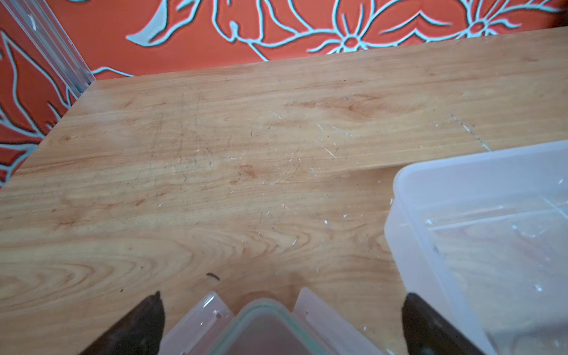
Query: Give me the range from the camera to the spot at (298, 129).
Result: 29.7cm from the camera.
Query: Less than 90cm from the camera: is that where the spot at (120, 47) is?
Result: yes
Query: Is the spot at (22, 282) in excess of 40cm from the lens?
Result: no
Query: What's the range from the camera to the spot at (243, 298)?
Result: I'd say 18.1cm.
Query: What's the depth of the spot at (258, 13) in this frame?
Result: It's 39.6cm away.
